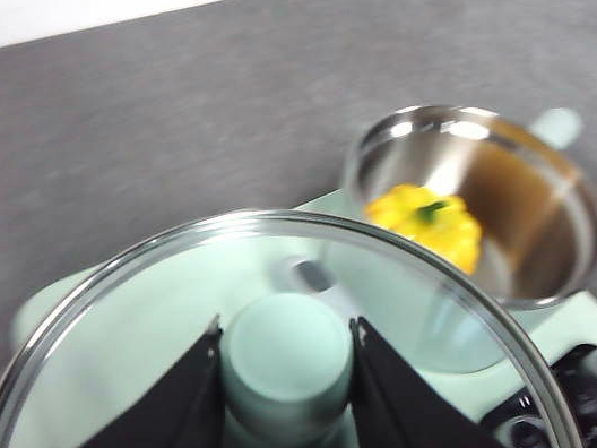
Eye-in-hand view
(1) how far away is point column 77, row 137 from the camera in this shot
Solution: Approximately 19.1 in
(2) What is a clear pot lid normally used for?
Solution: Covering a pot while cooking
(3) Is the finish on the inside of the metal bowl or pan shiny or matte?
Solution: Shiny
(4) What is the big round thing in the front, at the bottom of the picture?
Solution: A glass lid
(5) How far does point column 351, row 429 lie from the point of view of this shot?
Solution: Approximately 4.7 in
